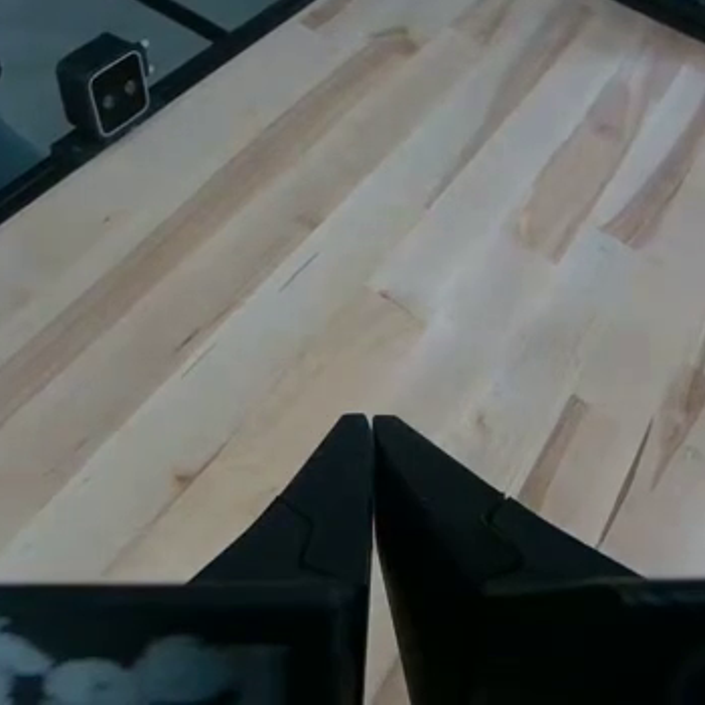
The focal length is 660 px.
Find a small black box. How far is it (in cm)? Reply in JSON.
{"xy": [105, 69], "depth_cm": 37.7}
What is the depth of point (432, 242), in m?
0.41
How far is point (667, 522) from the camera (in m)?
0.33
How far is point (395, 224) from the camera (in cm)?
41.3
